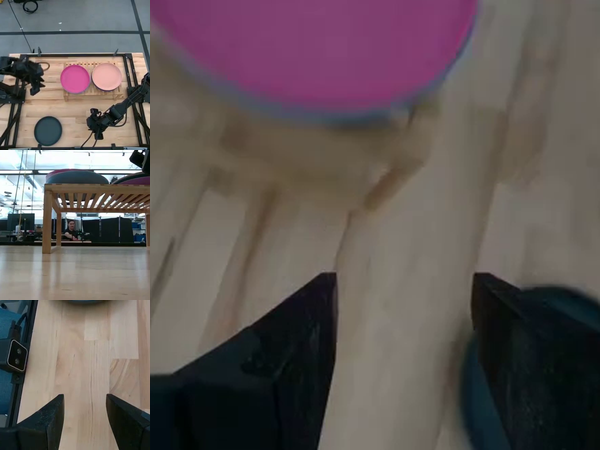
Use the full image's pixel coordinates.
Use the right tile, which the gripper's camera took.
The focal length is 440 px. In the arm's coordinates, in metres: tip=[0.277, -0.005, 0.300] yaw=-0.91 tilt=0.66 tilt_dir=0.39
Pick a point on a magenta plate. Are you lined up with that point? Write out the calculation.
Magenta plate: pixel (301, 33)
Going straight down, the gripper lands at: (316, 337)
Error right in the image: about -0.029 m
Error up in the image: about 0.152 m
Image right, in the arm's axes = (cos(yaw), sin(yaw)) = (cos(-0.91), sin(-0.91)) = (0.614, -0.790)
Image up, in the arm's axes = (-sin(yaw), cos(yaw)) = (0.790, 0.614)
Move = error right * image right + error up * image up = -0.029 * (0.614, -0.790) + 0.152 * (0.790, 0.614) = (0.102, 0.116) m
Target = tip + move = (0.277, -0.005) + (0.102, 0.116) = (0.379, 0.111) m
Distance to move = sqrt(0.102^2 + 0.116^2) = 0.154 m
Lined up (within 0.02 m)? 0.154 >= 0.02, so no
